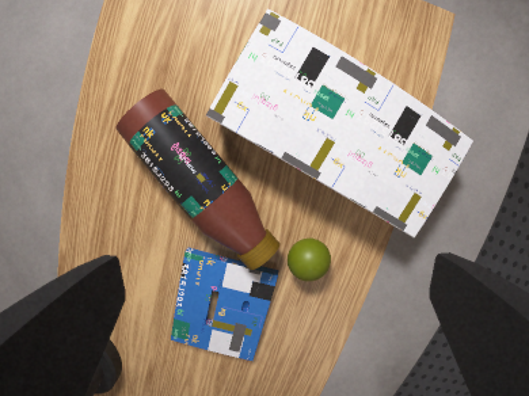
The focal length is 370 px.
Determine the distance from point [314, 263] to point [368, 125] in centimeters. 10.4
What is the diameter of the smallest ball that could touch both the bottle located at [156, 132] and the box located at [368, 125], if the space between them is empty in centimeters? 1.5
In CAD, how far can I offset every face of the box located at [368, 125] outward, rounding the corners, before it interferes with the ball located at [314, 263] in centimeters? 4.2
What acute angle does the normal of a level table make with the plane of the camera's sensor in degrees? 76
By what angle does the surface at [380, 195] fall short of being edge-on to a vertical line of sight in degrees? 90
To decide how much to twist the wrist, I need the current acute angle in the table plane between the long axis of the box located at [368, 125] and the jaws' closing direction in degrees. 31
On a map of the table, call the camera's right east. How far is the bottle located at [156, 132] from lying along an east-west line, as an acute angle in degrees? 50
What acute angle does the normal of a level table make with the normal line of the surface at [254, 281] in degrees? 0
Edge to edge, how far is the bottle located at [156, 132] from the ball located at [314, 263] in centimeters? 1.0
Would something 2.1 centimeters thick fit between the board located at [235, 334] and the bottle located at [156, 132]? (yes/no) no
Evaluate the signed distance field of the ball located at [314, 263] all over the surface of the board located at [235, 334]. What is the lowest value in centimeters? 1.3
